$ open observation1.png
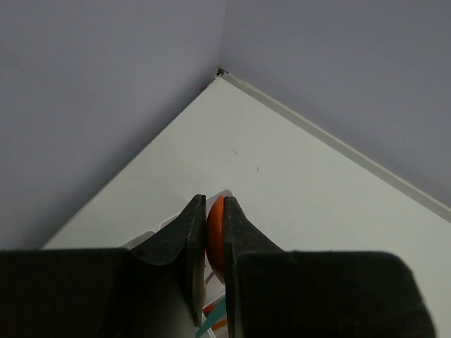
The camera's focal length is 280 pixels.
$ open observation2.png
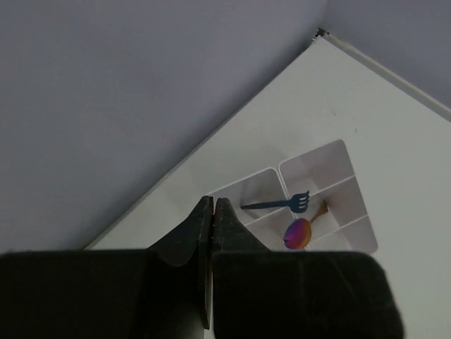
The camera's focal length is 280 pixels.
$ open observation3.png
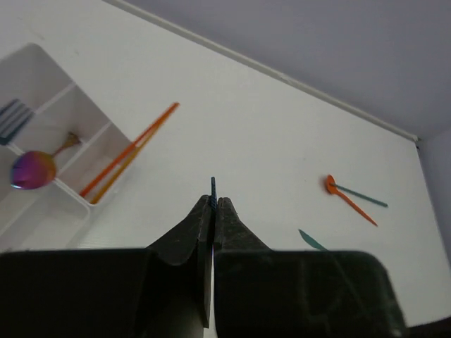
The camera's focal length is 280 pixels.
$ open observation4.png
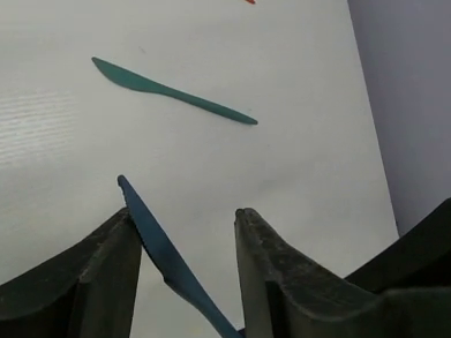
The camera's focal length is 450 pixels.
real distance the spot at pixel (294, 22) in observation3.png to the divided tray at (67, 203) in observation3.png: 21.0 in
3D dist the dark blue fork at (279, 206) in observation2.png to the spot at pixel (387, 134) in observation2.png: 11.7 in
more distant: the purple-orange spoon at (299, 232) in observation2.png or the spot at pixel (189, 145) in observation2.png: the spot at pixel (189, 145) in observation2.png
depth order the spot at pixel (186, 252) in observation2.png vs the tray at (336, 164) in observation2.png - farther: the tray at (336, 164) in observation2.png
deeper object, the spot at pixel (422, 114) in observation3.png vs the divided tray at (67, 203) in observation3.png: the spot at pixel (422, 114) in observation3.png
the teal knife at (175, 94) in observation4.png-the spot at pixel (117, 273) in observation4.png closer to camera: the spot at pixel (117, 273) in observation4.png
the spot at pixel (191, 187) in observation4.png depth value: 15.1 in
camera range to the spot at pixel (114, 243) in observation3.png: 14.2 in
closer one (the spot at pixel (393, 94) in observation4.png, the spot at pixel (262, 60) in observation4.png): the spot at pixel (262, 60) in observation4.png
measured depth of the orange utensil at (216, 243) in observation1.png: 4.3 in
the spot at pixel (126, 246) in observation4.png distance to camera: 4.8 in
